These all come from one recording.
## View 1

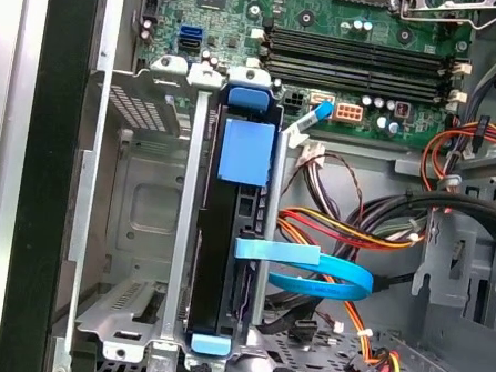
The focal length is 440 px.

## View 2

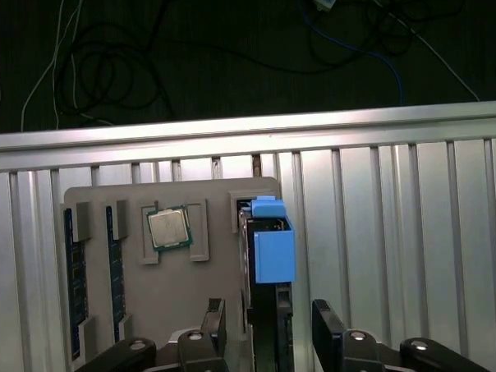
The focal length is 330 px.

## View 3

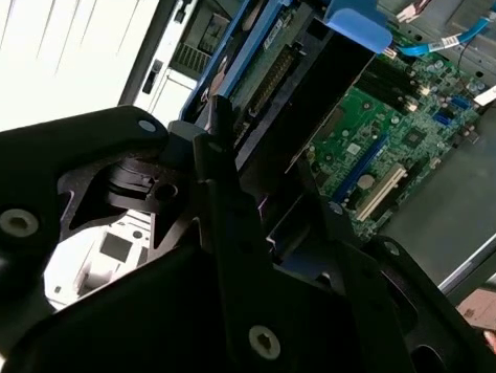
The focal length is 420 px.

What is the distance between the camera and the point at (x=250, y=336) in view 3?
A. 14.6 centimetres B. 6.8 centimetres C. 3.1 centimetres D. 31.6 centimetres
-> B. 6.8 centimetres
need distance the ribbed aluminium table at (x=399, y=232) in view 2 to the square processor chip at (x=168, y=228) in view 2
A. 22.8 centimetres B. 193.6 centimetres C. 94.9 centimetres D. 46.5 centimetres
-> A. 22.8 centimetres
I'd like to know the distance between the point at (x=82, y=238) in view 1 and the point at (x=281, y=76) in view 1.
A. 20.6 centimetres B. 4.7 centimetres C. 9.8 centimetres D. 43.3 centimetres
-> A. 20.6 centimetres
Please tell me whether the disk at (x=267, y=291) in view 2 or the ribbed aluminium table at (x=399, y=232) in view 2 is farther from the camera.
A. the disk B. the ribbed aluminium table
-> B. the ribbed aluminium table
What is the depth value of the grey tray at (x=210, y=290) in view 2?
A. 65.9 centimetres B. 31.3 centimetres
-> B. 31.3 centimetres
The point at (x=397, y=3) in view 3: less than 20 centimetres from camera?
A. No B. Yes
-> A. No
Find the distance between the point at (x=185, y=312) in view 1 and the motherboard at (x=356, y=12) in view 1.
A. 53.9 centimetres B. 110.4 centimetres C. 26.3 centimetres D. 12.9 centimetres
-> C. 26.3 centimetres
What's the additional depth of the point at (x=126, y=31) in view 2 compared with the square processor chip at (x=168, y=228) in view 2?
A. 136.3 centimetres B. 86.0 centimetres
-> B. 86.0 centimetres
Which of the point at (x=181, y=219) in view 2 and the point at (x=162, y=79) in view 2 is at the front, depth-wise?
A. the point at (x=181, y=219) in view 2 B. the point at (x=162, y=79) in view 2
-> A. the point at (x=181, y=219) in view 2
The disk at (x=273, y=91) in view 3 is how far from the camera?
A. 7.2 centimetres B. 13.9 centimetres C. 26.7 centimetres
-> B. 13.9 centimetres
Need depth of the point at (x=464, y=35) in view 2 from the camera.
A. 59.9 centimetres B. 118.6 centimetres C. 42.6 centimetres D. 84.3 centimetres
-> B. 118.6 centimetres
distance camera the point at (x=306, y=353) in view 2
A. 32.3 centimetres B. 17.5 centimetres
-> A. 32.3 centimetres
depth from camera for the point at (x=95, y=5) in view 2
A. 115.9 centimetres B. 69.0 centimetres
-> A. 115.9 centimetres
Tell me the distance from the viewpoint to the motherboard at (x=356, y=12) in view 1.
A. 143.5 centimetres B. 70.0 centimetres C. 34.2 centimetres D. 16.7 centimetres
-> C. 34.2 centimetres
